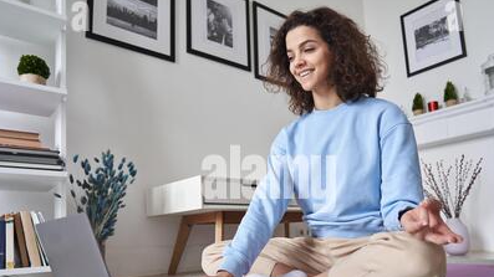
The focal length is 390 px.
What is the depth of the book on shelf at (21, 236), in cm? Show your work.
Edge pixels: (16, 213), (25, 266)
Physical size ≈ 19.4 cm
Size in the image = √((25 − 16)² + (266 − 213)²) = 54 px
Distance = focal length × physical size ÷ size in the image = 390 × 19.4 ÷ 54 = 140.1 cm
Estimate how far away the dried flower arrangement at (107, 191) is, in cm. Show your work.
Edge pixels: (102, 151), (102, 242)
Physical size ≈ 38.3 cm
Size in the image = 242 − 151 = 91 px
Distance = focal length × physical size ÷ size in the image = 390 × 38.3 ÷ 91 = 164.1 cm
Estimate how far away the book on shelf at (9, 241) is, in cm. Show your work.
Edge pixels: (9, 215), (11, 269)
Physical size ≈ 18.9 cm
Size in the image = √((11 − 9)² + (269 − 215)²) = 54 px
Distance = focal length × physical size ÷ size in the image = 390 × 18.9 ÷ 54 = 136.5 cm
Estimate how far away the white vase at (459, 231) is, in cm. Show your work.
Edge pixels: (457, 217), (457, 255)
Physical size ≈ 23.0 cm
Size in the image = 255 − 217 = 38 px
Distance = focal length × physical size ÷ size in the image = 390 × 23.0 ÷ 38 = 236.1 cm
